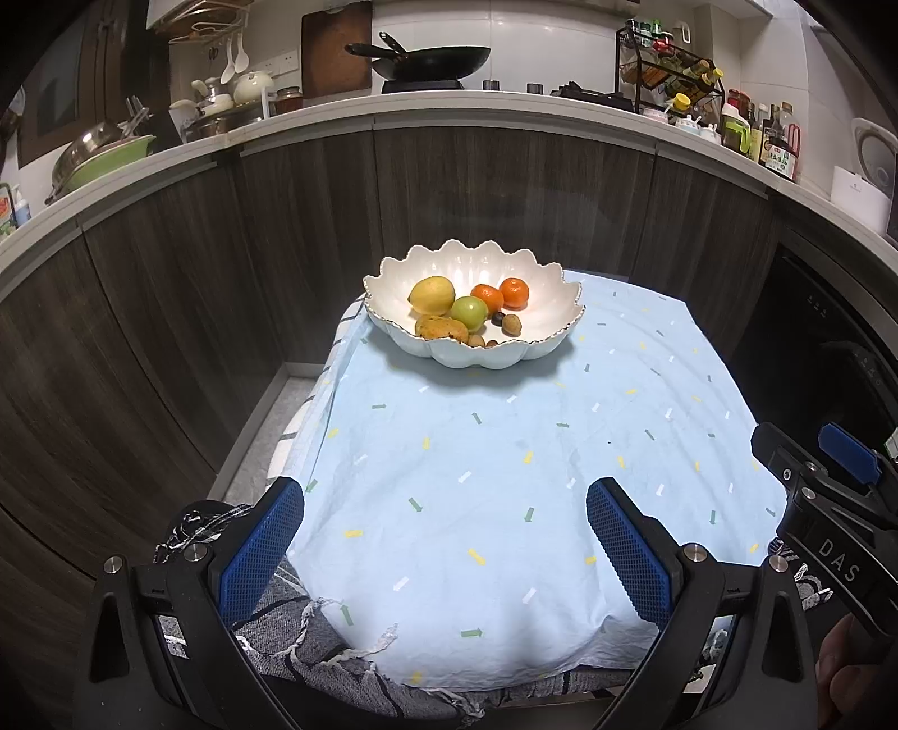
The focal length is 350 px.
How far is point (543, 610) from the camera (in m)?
0.203
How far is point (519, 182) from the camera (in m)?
0.604
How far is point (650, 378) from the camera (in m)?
0.385
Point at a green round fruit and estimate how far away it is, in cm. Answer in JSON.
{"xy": [469, 310], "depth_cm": 41.4}
